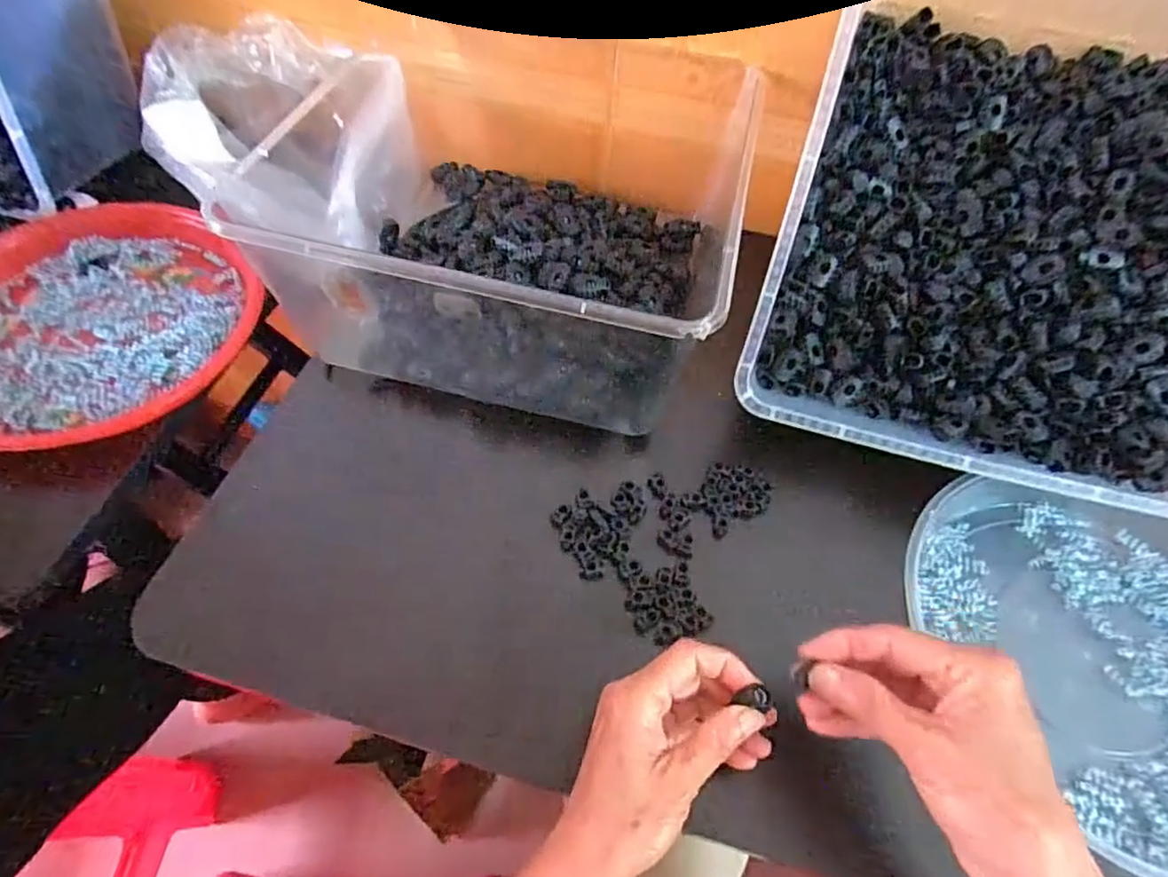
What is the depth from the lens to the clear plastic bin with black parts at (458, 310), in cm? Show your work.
Edge pixels: (218, 229), (761, 78)
Actual span parallel to the image plane ≈ 44.4 cm
Apparent span = √((761 − 218)² + (229 − 78)²) = 564 px
Focal length ≈ 620 px
Distance from the camera = focal length × actual span / apparent span = 620 × 44.4 / 564 = 48.8 cm
